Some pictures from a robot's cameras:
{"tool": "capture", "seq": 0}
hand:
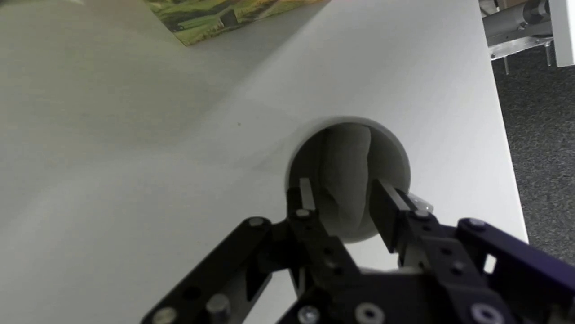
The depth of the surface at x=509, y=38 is seventy-nine centimetres.
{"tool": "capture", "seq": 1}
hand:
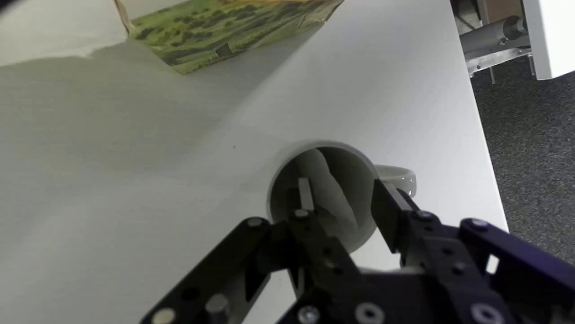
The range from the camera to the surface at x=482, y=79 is one hundred thirty-three centimetres.
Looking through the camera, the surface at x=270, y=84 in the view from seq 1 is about twenty-eight centimetres away.
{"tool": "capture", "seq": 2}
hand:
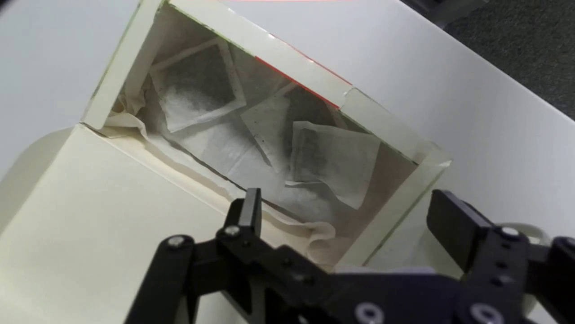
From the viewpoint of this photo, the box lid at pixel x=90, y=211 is twenty-five centimetres away.
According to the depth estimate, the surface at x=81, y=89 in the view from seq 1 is twenty-seven centimetres from the camera.
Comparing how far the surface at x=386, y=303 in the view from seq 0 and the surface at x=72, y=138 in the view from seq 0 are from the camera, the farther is the surface at x=72, y=138 in the view from seq 0.
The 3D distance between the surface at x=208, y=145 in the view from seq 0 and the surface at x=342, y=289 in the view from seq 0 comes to twenty-one centimetres.
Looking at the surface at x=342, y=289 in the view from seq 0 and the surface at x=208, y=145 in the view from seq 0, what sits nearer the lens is the surface at x=342, y=289 in the view from seq 0.
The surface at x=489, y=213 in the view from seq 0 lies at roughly thirty centimetres from the camera.
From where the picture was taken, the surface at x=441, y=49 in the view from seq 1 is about twenty-nine centimetres away.
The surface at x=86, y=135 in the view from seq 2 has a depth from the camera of twenty-five centimetres.
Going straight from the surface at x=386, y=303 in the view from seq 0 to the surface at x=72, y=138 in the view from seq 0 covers twenty-eight centimetres.
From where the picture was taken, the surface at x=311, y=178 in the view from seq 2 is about thirty-one centimetres away.
